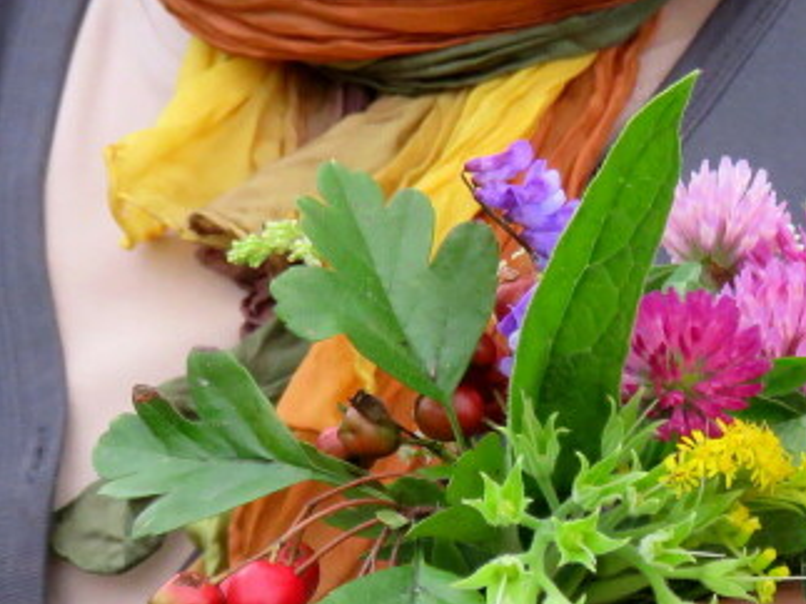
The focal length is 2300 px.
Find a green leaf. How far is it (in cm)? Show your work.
Position in the image: (600, 280)
Opposite edges: (560, 475), (684, 81)
Size in the image = sqrt((684 - 560)**2 + (475 - 81)**2) = 413 px
Physical size ~ 6.5 cm
Depth = focal length * physical size / size in the image = 2300 * 6.5 / 413 = 36.2 cm
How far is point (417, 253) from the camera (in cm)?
39.1
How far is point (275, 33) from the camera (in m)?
0.55
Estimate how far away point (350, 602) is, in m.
0.36
